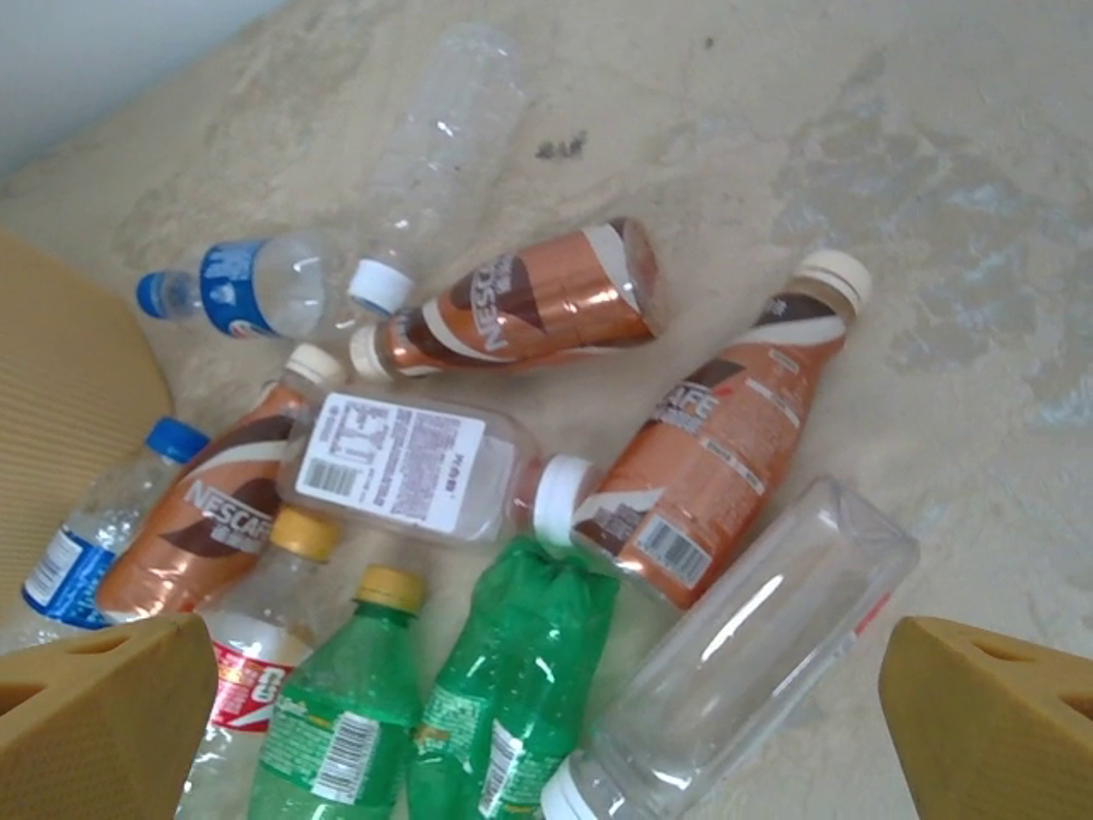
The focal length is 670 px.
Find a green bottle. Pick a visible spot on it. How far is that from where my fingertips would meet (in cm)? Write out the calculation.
Where the fingertips would meet: pixel (547, 648), depth ≈ 9.4 cm
Green bottle: pixel (347, 713), depth ≈ 27.3 cm
Ahead = object depth - fingertip depth = 27.3 - 9.4 = 17.9 cm
Right of the fingertips ≈ -8.0 cm
Down from the fingertips ≈ 9.2 cm
Distance = √(ahead² + right² + down²) = √(17.9² + (-8.0)² + 9.2²) = 21.7 cm
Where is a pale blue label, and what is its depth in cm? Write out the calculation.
Pixel: (229, 299)
Opposite edges: (229, 244), (241, 337)
Size in the image = √((241 - 229)² + (337 - 244)²) = 94 px
Actual size ≈ 5.2 cm
Distance from the camera = focal length · actual size / size in the image = 670 · 5.2 / 94 = 37.1 cm
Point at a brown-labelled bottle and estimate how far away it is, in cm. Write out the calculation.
Pixel: (670, 513)
Opposite edges: (685, 378), (790, 458)
Size in the image = √((790 - 685)² + (458 - 378)²) = 132 px
Actual size ≈ 5.0 cm
Distance from the camera = focal length · actual size / size in the image = 670 · 5.0 / 132 = 25.4 cm
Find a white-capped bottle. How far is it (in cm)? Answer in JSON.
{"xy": [748, 650], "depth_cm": 21.6}
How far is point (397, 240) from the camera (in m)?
0.35
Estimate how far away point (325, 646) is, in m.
0.30
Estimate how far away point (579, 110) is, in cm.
39.3
